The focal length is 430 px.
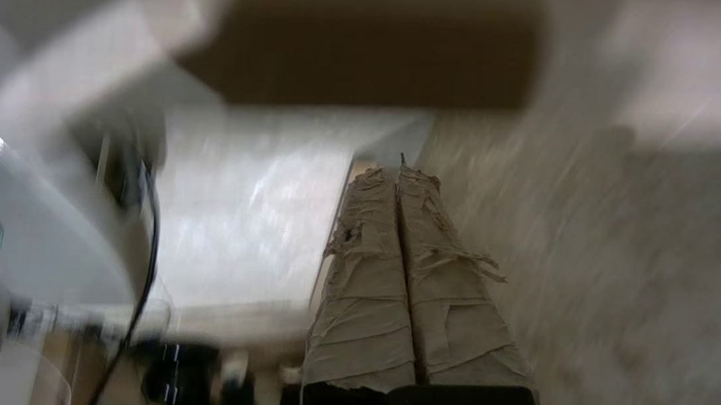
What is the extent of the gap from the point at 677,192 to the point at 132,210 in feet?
1.709

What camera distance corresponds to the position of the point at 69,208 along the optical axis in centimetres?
40.6

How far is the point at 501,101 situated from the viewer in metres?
0.558

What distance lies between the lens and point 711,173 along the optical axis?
0.963ft

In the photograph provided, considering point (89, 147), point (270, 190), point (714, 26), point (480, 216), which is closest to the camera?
point (714, 26)

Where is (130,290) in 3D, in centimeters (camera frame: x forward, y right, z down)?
(53.8, -29.6, 11.4)

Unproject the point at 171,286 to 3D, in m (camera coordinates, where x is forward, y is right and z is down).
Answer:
(1.047, -0.472, 0.211)

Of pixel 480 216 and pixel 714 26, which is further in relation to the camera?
pixel 480 216

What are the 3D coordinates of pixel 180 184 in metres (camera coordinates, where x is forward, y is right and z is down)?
(0.793, -0.338, -0.033)

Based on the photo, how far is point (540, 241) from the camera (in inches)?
19.13

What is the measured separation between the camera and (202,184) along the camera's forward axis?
80.4 centimetres

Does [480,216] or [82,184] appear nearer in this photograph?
[82,184]

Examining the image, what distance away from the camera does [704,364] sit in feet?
0.978

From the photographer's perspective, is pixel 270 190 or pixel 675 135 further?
pixel 270 190

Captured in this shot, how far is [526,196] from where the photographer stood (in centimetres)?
51.4

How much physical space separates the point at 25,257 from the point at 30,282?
59 millimetres

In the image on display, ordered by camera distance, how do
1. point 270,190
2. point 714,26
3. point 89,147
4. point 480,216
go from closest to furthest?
1. point 714,26
2. point 89,147
3. point 480,216
4. point 270,190

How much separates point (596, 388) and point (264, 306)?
3.245 ft

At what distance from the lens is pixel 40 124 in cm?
35.9

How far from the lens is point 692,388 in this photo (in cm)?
30.7

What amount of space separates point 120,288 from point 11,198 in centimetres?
18.5

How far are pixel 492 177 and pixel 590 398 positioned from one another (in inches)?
11.62

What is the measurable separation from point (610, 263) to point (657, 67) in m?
0.170
